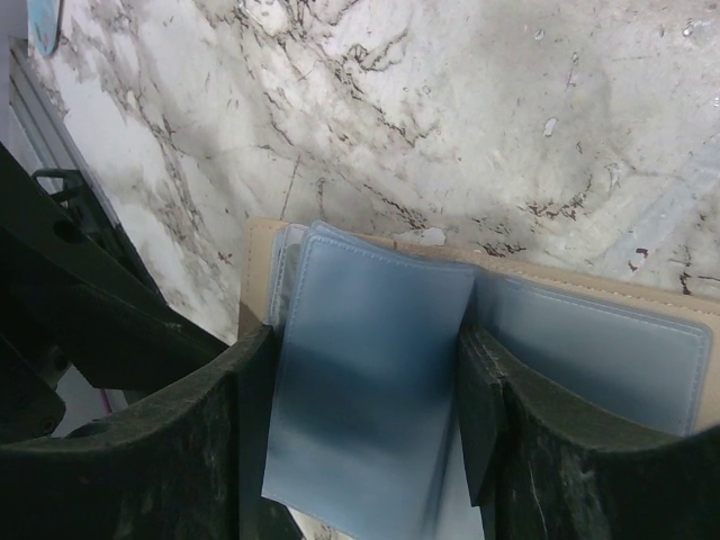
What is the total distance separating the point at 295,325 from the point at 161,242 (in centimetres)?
21.1

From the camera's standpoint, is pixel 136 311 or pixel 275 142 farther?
pixel 275 142

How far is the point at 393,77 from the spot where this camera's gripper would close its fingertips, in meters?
0.084

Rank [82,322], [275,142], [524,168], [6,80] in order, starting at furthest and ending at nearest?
[6,80] > [275,142] > [82,322] > [524,168]

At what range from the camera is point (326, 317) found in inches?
5.14

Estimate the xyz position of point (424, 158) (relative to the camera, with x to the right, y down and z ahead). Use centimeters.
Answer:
(2.1, -3.6, 15.6)

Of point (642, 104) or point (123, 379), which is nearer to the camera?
point (642, 104)

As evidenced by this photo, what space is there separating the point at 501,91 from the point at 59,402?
7.05 inches

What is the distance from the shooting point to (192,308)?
0.294 m

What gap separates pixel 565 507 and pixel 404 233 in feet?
0.381

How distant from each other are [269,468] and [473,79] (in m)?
0.135

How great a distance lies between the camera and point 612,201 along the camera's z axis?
0.381ft

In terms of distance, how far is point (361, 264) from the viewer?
4.92 inches

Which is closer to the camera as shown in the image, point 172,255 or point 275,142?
point 275,142

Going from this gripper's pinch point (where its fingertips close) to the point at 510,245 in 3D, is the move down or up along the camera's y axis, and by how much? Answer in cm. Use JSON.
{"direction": "up", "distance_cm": 2.6}

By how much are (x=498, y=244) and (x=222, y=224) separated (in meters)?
0.160

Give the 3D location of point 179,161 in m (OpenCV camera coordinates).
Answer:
(-0.101, -0.061, 0.281)

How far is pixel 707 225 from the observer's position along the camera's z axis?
102mm

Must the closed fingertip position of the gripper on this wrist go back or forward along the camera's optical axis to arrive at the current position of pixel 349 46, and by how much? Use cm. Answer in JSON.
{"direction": "forward", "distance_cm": 2.4}

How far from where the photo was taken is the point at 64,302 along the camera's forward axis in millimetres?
151

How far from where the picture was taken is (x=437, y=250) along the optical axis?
15.8cm

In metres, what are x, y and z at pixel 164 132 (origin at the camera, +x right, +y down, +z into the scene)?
(-0.112, -0.079, 0.288)

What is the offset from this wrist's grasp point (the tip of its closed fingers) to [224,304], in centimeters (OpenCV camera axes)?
(-7.5, -0.1, 11.6)

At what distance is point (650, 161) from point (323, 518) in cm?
13.7

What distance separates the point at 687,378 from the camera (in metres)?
0.108

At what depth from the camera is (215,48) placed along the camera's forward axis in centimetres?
23.7

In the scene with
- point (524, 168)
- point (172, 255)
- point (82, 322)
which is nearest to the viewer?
point (524, 168)
